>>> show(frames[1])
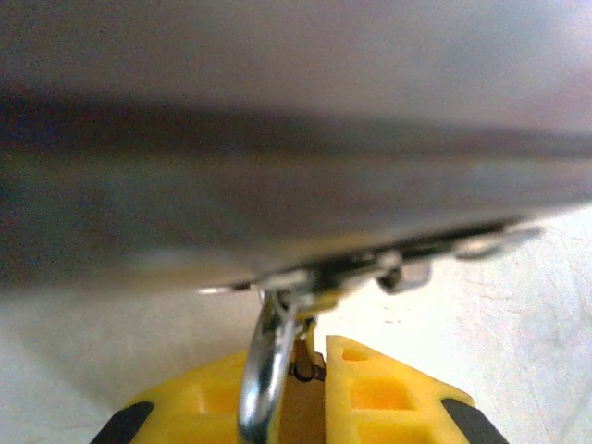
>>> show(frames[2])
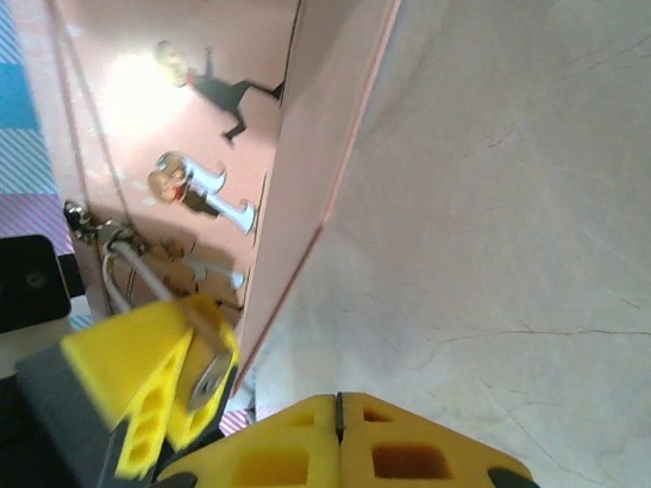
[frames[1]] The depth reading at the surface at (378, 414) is 6 cm.
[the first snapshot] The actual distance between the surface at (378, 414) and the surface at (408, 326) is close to 7 cm.
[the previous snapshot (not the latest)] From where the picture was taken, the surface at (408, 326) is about 12 cm away.
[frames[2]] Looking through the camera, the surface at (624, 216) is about 15 cm away.
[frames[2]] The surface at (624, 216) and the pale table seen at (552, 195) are 3 cm apart.
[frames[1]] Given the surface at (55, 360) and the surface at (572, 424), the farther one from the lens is the surface at (572, 424).
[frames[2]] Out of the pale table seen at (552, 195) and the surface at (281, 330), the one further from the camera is the surface at (281, 330).
